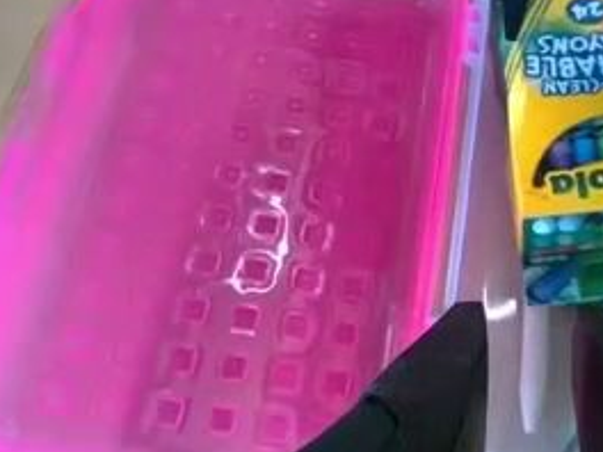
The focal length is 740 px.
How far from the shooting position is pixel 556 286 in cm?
24.0

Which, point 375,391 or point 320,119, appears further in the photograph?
point 320,119

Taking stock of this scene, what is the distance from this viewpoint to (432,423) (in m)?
0.067

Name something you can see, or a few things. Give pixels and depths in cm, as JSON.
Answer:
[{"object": "pale wooden stick", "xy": [528, 380], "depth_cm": 24.5}, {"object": "pink lid", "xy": [195, 206], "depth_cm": 29.2}]

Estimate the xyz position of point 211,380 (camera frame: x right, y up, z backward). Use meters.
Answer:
(-0.029, -0.052, -0.265)

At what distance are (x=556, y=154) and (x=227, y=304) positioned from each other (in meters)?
0.127

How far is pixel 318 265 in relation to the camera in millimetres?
274

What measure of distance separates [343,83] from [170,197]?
8.0 centimetres

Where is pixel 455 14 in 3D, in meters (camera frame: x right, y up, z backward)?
(0.065, 0.089, -0.305)

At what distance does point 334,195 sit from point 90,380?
104 millimetres

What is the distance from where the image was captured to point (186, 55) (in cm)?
32.0

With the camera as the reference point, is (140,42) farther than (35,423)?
Yes

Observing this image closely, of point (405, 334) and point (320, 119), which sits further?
point (320, 119)

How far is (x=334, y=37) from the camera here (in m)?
0.313

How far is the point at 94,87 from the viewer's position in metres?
0.313

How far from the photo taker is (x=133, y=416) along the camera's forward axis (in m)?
0.265

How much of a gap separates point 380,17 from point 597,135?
0.398ft

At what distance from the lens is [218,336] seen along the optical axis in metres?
0.271
